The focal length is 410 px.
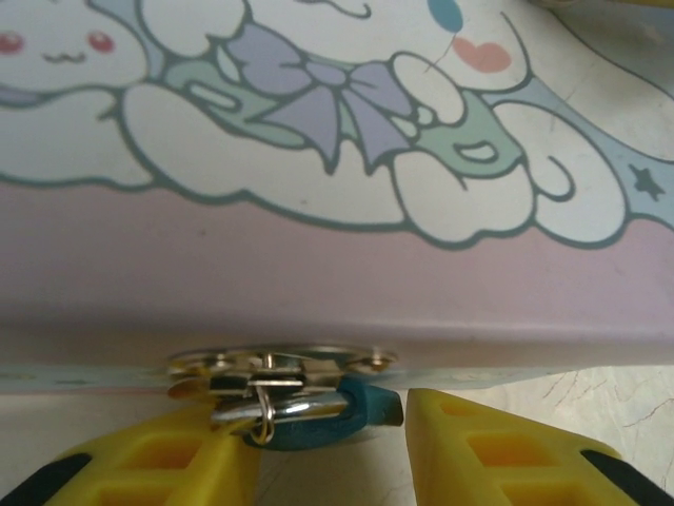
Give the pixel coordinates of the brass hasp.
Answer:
(276, 367)

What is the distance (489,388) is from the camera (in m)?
0.120

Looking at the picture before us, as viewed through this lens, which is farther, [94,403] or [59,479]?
[94,403]

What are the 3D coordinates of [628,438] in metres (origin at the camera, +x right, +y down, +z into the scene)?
(0.095, 0.059, 0.131)

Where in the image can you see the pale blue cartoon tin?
[316, 285]

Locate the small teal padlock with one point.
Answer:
[316, 424]

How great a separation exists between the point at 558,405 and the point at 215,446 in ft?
0.359

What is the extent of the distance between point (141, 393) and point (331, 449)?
0.046 m

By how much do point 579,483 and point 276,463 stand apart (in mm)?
62

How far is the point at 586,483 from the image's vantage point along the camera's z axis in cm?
5.6

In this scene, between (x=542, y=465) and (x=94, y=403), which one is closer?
(x=542, y=465)

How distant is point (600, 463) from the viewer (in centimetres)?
6.0

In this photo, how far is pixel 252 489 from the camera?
0.083 m

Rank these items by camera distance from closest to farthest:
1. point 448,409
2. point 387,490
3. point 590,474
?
point 590,474, point 448,409, point 387,490

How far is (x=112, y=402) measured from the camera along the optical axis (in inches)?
3.49

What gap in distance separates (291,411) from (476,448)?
0.032 meters

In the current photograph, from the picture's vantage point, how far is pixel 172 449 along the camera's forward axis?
0.071 metres

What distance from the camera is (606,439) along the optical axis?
12.8 cm

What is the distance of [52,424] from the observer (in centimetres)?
8.3

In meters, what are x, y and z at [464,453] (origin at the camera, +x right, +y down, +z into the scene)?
(0.021, 0.031, 0.063)
